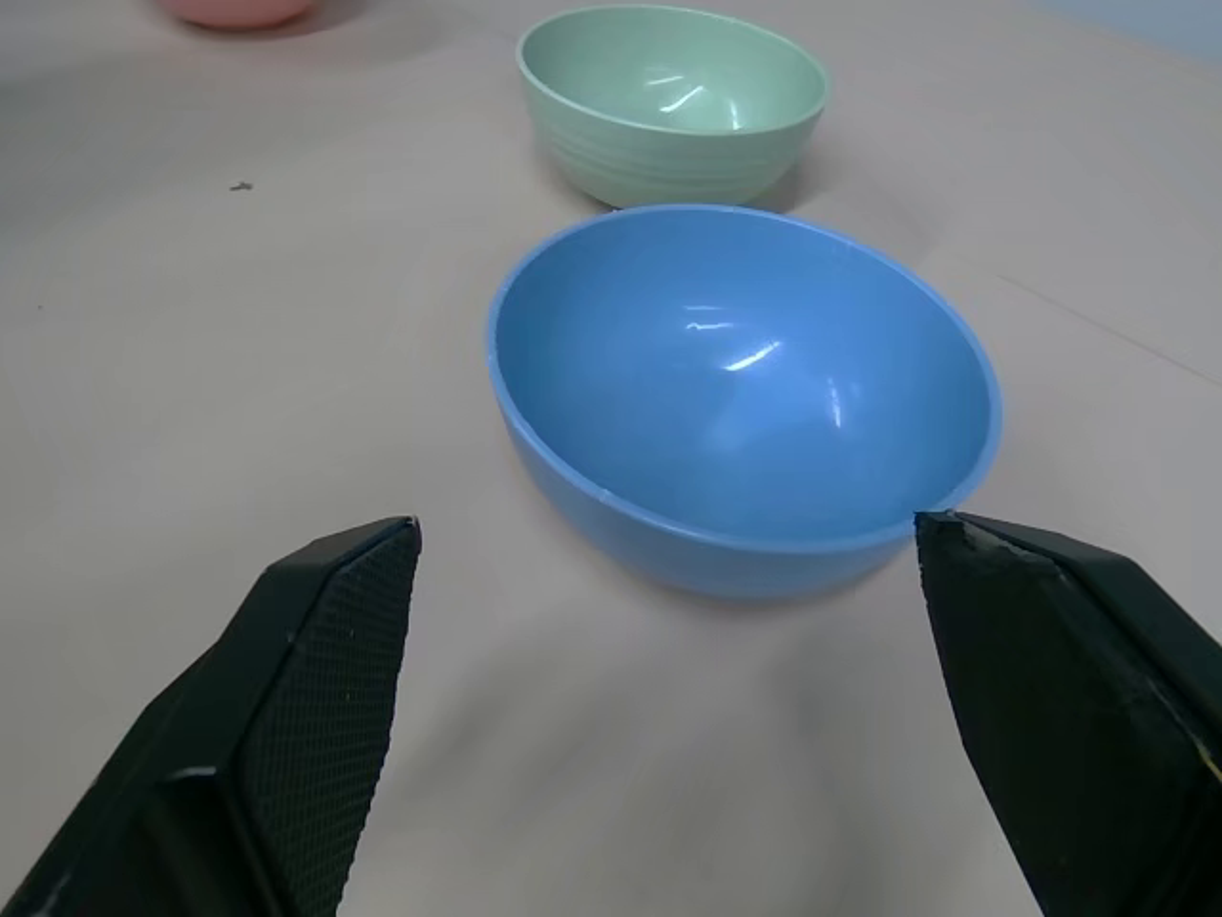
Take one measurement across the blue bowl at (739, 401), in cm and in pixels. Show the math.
Real span ≈ 12.1 cm
Opposite edges: (499, 401), (999, 401)
Apparent span = 999 − 499 = 500 px
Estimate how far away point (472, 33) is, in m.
0.433
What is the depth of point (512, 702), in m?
0.172
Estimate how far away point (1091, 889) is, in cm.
6.6
